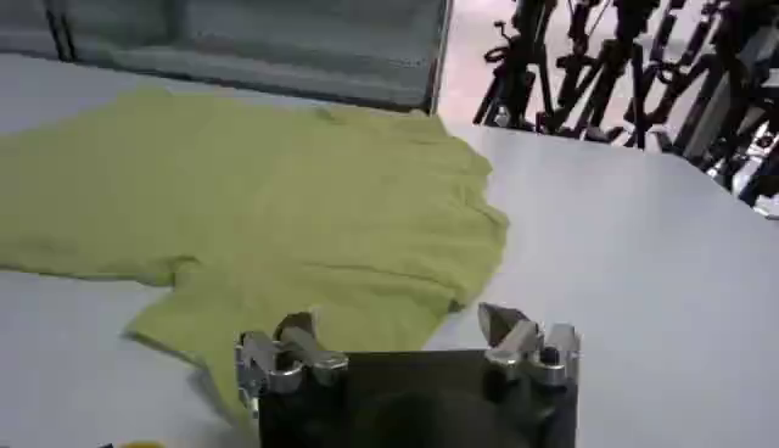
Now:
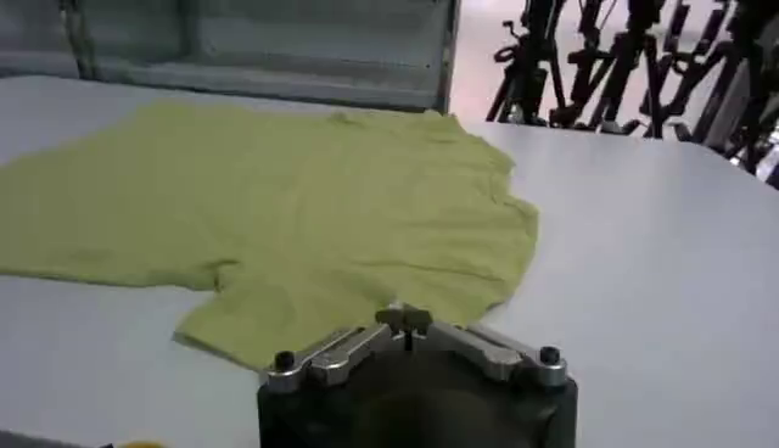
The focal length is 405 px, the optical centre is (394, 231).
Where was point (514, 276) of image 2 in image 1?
[476, 285]
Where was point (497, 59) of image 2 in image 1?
[487, 59]
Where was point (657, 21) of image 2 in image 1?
[645, 30]
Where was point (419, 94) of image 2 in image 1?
[407, 91]
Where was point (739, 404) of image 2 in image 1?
[686, 418]
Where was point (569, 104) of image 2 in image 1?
[555, 108]
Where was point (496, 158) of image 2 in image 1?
[474, 163]
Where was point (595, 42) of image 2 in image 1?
[584, 47]
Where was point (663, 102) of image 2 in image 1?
[647, 111]
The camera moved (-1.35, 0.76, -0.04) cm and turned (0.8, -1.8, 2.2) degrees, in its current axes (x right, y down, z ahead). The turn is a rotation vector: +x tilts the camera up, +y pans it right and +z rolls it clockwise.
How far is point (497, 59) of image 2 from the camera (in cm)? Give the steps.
In image 1: (487, 59)
Lens distortion: small
Without the rotation = (487, 59) rotated by (-0.8, 1.8, -2.2) degrees = (493, 61)
Shift in x = 493 - 497 = -4 px, too small to triangulate
Depth: about 129.8 cm
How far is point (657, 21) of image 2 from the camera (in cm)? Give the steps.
In image 1: (645, 30)
Lens distortion: small
Without the rotation = (645, 30) rotated by (-0.8, 1.8, -2.2) degrees = (653, 23)
Shift in x = 653 - 657 = -4 px, too small to triangulate
Depth: about 105.6 cm
